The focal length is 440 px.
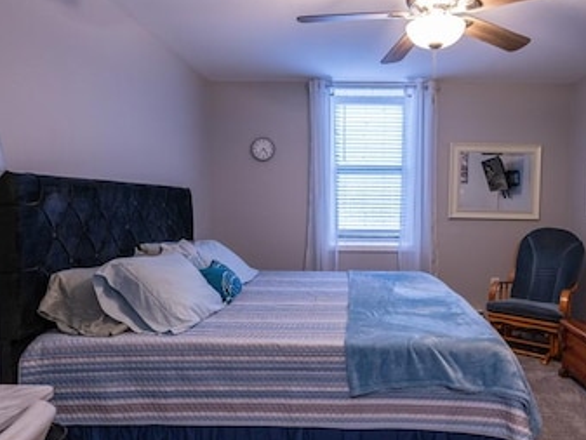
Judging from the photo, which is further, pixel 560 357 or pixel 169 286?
pixel 560 357

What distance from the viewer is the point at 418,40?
206cm

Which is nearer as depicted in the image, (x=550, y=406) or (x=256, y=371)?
(x=256, y=371)

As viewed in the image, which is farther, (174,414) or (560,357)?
(560,357)

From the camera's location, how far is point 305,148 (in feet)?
14.3

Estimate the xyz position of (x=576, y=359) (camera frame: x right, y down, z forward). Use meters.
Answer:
(1.95, 0.96, 2.75)

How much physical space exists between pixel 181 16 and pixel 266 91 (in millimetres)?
1557

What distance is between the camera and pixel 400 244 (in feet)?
13.8

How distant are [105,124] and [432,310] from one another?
2.09 meters

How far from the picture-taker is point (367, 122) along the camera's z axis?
4278 mm

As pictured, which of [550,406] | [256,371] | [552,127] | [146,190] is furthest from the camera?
[552,127]

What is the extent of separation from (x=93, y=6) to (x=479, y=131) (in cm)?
328

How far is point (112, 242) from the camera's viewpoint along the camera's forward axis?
103 inches

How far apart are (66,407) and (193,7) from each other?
7.28 ft

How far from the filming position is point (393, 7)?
2.57 meters

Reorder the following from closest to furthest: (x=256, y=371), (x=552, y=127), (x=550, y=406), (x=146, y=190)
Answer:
(x=256, y=371) → (x=550, y=406) → (x=146, y=190) → (x=552, y=127)

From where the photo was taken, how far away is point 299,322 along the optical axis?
2092mm

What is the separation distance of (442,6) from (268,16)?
1186mm

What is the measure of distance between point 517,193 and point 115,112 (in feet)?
11.4

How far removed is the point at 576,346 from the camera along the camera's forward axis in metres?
2.76

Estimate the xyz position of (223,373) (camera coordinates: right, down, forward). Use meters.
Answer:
(-0.26, 0.62, 1.84)

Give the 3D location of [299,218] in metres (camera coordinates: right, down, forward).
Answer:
(0.10, -0.02, 4.40)

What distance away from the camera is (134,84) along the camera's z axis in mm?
3000
